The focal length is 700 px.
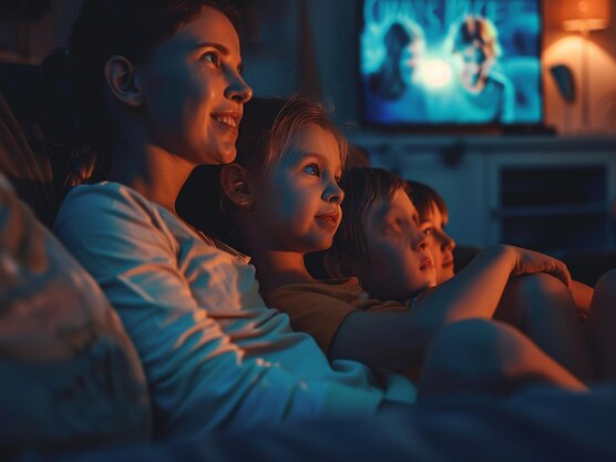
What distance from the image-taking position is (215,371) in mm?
761

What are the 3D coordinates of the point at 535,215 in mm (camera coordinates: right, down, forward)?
(1393, -95, 4302)

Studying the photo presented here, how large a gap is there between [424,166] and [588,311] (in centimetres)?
278

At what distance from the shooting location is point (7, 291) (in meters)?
0.52

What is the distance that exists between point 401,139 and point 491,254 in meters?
2.87

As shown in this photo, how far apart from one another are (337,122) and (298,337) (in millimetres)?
661

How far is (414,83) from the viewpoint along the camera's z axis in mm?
4142

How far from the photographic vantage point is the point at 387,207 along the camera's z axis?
4.38ft

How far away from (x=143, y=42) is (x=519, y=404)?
2.60 ft

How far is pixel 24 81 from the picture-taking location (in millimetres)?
1134

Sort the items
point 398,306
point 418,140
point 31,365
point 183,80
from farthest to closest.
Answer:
point 418,140 → point 398,306 → point 183,80 → point 31,365

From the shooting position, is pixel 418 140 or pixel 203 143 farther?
pixel 418 140

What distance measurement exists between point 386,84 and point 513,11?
0.94 meters

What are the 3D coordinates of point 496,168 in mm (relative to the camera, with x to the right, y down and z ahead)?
(1070, -351, 3983)

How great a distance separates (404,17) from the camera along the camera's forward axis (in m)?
4.10

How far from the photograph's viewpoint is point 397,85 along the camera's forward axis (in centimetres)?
411

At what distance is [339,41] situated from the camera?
14.2 ft

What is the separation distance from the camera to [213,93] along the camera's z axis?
101 cm

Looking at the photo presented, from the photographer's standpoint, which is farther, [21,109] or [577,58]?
[577,58]

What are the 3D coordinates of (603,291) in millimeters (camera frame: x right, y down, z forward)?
(453, 93, 1078)

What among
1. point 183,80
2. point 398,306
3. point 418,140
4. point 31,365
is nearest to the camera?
point 31,365

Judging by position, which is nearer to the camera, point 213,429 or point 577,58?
point 213,429

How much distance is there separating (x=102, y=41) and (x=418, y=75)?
3266 millimetres
